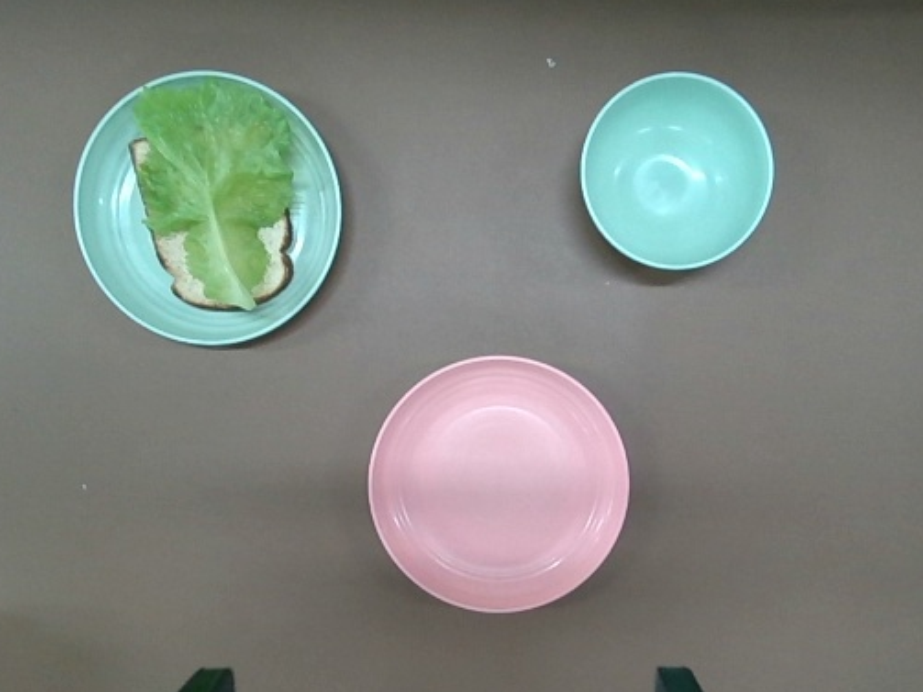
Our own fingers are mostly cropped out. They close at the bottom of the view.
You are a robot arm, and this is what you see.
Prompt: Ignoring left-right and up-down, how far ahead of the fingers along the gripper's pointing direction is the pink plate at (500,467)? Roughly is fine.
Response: 40 centimeters ahead.

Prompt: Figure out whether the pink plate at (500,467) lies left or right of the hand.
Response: The answer is right.

